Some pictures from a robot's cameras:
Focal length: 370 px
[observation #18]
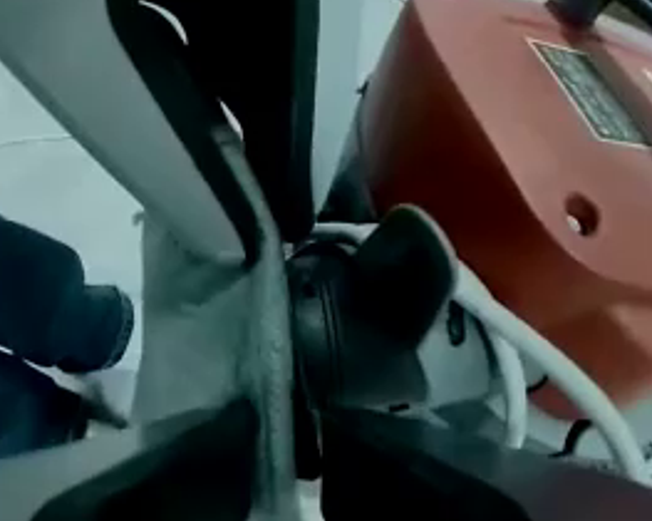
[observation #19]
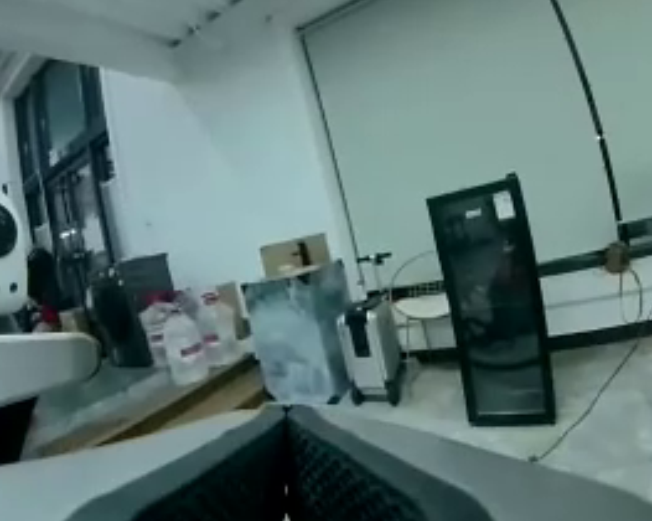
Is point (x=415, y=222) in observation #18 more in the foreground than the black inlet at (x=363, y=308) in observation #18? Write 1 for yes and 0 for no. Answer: 1
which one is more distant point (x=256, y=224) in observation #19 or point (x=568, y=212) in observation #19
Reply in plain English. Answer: Point (x=256, y=224) in observation #19 is more distant.
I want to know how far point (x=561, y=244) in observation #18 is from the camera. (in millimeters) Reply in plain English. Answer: Somewhere near 88 mm.
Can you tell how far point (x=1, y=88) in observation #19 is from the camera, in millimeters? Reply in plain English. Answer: Looks like 4862 mm.
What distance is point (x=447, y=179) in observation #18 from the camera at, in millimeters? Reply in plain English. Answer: I'd estimate 114 mm.
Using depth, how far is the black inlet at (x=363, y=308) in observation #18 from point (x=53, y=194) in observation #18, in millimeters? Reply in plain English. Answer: Approximately 709 mm.
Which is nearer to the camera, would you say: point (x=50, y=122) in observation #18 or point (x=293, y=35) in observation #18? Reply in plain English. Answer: Point (x=293, y=35) in observation #18 is closest.
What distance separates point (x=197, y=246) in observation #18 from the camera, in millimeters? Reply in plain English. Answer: It's roughly 109 mm from the lens.
